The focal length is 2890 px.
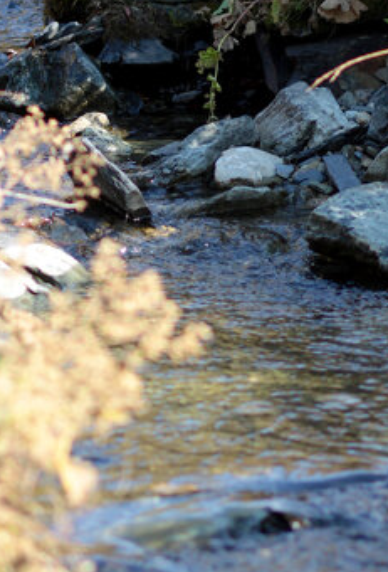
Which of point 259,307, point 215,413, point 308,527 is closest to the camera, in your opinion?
point 308,527

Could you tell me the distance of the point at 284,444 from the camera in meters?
7.71

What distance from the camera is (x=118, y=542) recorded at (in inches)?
257

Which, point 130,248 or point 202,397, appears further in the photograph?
point 130,248

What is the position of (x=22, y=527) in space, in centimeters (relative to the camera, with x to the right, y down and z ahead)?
(-28, 39, 468)

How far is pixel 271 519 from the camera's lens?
6764 mm

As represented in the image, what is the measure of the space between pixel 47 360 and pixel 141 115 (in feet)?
32.5

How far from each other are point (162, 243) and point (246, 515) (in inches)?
186

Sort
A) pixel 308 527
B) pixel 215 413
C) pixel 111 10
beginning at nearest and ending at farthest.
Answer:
pixel 308 527 < pixel 215 413 < pixel 111 10

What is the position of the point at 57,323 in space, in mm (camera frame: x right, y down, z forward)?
(-262, 73, 5575)

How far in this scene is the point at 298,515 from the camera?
682 cm

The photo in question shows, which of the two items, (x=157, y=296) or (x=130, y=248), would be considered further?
(x=130, y=248)

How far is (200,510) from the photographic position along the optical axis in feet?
22.4

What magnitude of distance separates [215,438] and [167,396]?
592mm

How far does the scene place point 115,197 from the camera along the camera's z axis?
11.8 metres

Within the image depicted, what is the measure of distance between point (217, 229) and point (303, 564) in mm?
5322

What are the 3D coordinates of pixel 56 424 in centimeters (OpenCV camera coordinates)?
(-22, 22, 467)

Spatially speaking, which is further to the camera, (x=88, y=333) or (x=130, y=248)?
(x=130, y=248)

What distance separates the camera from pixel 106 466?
7.39m

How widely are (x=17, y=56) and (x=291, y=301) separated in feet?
16.8

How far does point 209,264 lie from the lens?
1094cm

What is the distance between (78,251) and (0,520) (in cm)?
663

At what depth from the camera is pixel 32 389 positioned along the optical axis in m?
4.80
